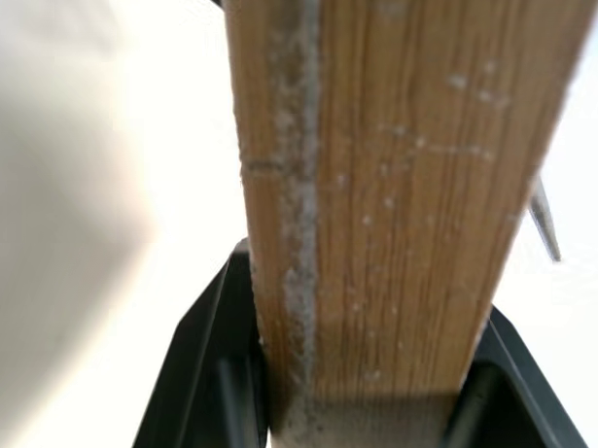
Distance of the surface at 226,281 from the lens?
68mm
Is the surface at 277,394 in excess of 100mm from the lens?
No
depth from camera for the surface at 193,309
64mm
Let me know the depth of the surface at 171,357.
57mm
